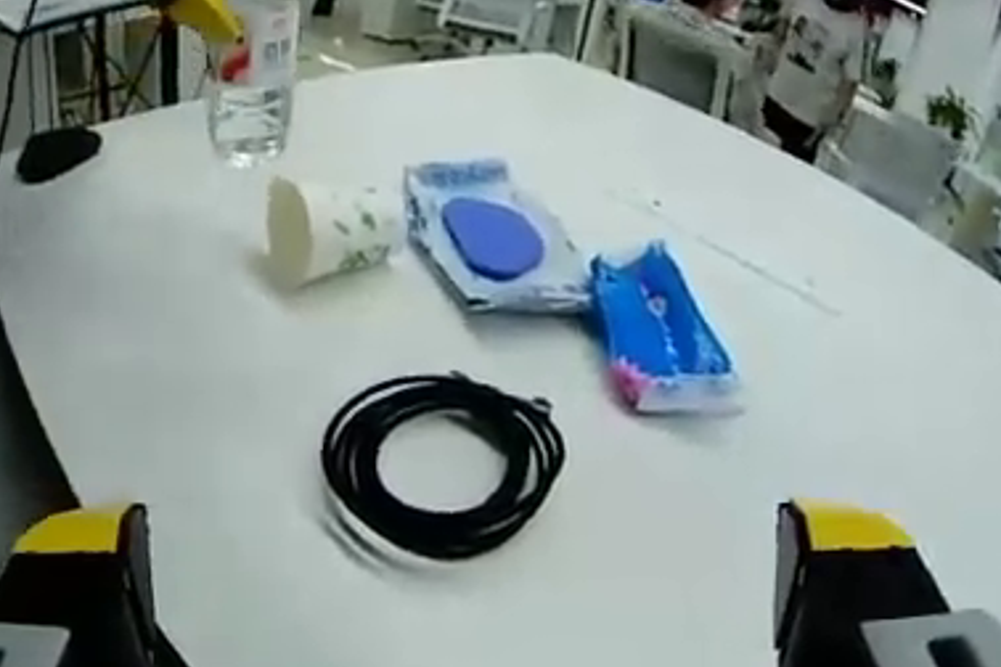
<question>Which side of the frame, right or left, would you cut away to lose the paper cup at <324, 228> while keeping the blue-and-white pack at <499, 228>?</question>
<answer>left</answer>
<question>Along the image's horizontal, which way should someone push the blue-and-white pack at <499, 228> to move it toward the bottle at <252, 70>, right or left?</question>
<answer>left</answer>
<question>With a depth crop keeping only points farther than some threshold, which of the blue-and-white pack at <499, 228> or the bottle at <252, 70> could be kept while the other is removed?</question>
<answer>the blue-and-white pack</answer>
